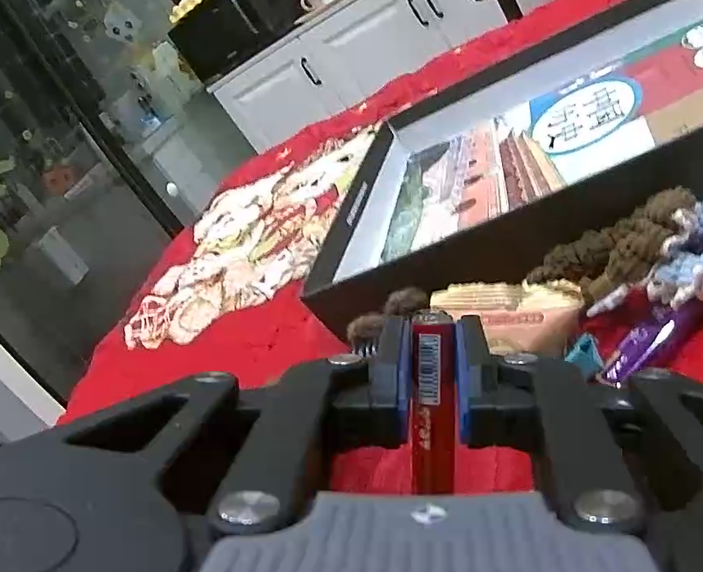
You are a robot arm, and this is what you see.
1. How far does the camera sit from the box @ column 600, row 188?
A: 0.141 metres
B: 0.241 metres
B
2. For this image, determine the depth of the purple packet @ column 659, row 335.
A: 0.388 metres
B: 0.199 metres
B
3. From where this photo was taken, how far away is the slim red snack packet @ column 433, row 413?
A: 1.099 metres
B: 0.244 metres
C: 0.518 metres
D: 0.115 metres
D
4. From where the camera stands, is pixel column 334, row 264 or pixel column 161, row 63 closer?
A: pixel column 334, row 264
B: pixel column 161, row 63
A
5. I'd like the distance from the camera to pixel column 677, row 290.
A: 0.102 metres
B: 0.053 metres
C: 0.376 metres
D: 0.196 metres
D
